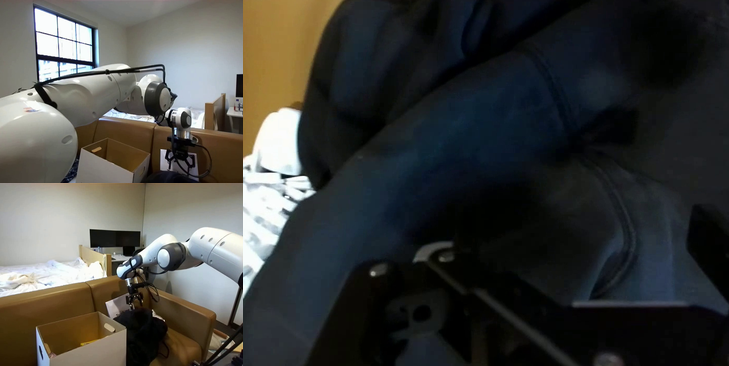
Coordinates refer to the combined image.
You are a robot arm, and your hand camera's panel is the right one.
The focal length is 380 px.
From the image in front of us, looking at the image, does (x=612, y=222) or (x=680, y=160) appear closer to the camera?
(x=612, y=222)

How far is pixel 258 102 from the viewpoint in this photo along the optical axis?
0.442 m

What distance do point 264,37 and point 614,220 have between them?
0.428m

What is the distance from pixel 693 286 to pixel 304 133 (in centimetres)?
31.1

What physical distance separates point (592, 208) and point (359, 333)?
180 millimetres

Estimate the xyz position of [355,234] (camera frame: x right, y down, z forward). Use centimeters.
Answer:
(-7.5, 3.0, 22.9)

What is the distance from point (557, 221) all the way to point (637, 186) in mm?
65

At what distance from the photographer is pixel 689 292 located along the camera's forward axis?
21.9 cm

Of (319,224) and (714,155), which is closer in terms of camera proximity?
(319,224)

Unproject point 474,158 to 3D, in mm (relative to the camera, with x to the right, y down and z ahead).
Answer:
(-7, -16, 257)

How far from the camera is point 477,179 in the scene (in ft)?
0.858

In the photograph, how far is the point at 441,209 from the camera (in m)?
0.255

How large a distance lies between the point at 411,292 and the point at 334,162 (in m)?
0.204

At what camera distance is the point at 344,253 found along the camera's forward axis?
8.88 inches

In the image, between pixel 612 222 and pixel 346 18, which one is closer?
pixel 612 222

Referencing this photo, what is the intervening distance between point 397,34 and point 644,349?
0.833ft

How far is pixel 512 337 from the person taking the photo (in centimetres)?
8.4

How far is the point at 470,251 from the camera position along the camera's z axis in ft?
0.410

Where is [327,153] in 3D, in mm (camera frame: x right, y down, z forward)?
(-118, -22, 299)

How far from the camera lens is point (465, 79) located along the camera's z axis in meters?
0.251

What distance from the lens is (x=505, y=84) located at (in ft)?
0.820
